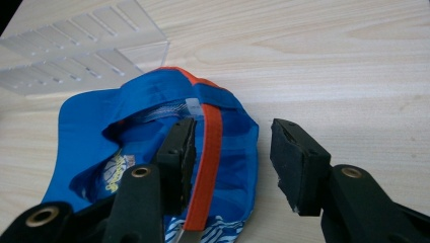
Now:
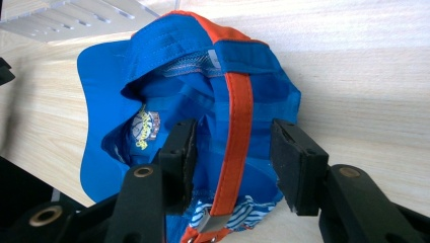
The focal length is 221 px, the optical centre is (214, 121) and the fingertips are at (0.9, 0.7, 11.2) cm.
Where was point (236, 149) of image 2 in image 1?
[209, 163]
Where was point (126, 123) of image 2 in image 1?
[99, 165]
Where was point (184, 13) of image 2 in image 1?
[169, 68]
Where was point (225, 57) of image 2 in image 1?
[202, 94]
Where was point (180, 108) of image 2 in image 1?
[157, 145]
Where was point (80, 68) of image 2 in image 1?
[63, 113]
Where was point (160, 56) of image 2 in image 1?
[145, 101]
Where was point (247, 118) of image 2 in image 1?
[219, 139]
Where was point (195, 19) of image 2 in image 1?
[179, 71]
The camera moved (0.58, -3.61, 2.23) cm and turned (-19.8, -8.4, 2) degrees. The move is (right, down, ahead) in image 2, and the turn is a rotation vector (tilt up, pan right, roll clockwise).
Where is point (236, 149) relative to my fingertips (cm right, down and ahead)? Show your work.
Same point in image 1: (209, 163)
Lens distortion: small
With the camera's turn undone = (209, 163) rotated by (19.8, 8.4, -2) degrees = (242, 85)
Parallax in y = 85 - 149 = -64 px
Pixels from centre = 85 - 121 = -36 px
Depth = (focal length * move down - pixels from centre * move ahead) / parallax = (221 * (-3.61) - (-36) * 2.23) / (-64) = (-797.81 - (-80.28)) / (-64) = -717.53 / (-64) = 11.2 cm
Right of the camera = (x - centre x) * depth / focal length = (236 - 214) * 11.2 / 221 = 1.1 cm
Down from the camera = (y - centre y) * depth / focal length = (149 - 121) * 11.2 / 221 = 1.4 cm
Offset = (right, down, depth) - fingertips = (1.1, 1.4, 11.2) - (0.9, 0.7, 11.2) = (0.2, 0.7, 0.0) cm
Would closing now pinch that exact spot? yes
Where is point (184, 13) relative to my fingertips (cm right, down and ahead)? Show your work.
Same point in image 1: (169, 68)
Lens distortion: small
With the camera's turn undone = (169, 68) rotated by (19.8, 8.4, -2) degrees = (194, -20)
Parallax in y = -20 - 13 = -33 px
Pixels from centre = -20 - 121 = -141 px
Depth = (focal length * move down - pixels from centre * move ahead) / parallax = (221 * (-3.61) - (-141) * 2.23) / (-33) = (-797.81 - (-314.43)) / (-33) = -483.38 / (-33) = 14.6 cm
Right of the camera = (x - centre x) * depth / focal length = (184 - 214) * 14.6 / 221 = -2.0 cm
Down from the camera = (y - centre y) * depth / focal length = (13 - 121) * 14.6 / 221 = -7.1 cm
Offset = (right, down, depth) - fingertips = (-2.0, -7.1, 14.6) - (0.9, 0.7, 11.2) = (-2.9, -7.8, 3.4) cm
Would closing now pinch that exact spot? no
